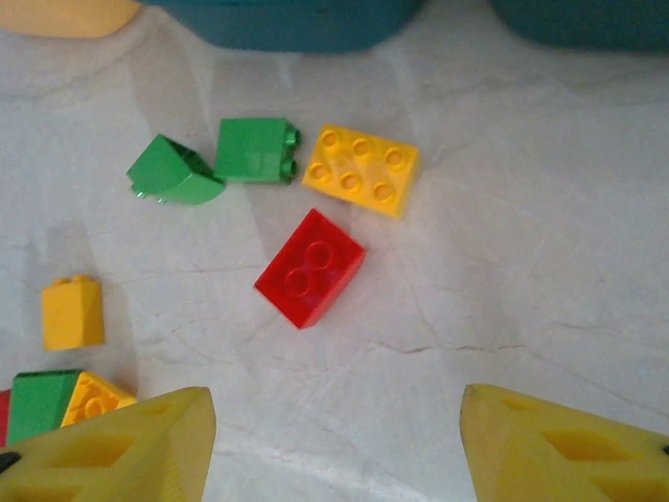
<question>Moving the yellow brick @ x=366, y=169 toward the green brick @ x=256, y=146: is that a move to the left or to the right in this view? Return JSON.</question>
<answer>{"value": "left"}</answer>
<question>Based on the image, is the yellow brick @ x=366, y=169 less than 3 inches across? Return JSON.</question>
<answer>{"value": true}</answer>
<question>Can you confirm whether the green brick @ x=256, y=146 is narrower than 0.9 inches? Return JSON.</question>
<answer>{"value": false}</answer>
